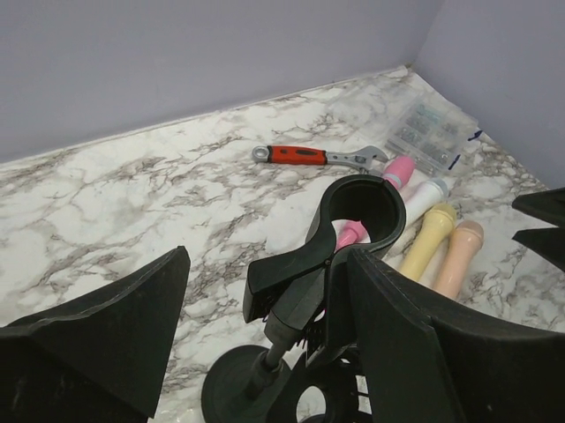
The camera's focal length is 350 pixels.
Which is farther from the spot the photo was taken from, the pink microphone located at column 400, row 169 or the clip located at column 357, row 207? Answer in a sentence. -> Between the pink microphone located at column 400, row 169 and the clip located at column 357, row 207, the one lying at greater depth is the pink microphone.
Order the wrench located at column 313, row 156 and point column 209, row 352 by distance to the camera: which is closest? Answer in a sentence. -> Checking the wrench located at column 313, row 156 against point column 209, row 352, the one with less depth is point column 209, row 352.
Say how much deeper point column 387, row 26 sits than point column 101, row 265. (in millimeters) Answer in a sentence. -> Depth-wise, point column 387, row 26 exceeds point column 101, row 265 by 302 mm.
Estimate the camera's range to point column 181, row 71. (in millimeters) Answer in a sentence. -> From the viewpoint of this photo, point column 181, row 71 is 573 mm away.
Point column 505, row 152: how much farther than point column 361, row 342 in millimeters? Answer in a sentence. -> Measured from the camera, point column 505, row 152 sits behind point column 361, row 342 by 624 mm.
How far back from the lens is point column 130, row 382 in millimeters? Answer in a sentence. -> The distance from the camera to point column 130, row 382 is 93 mm.
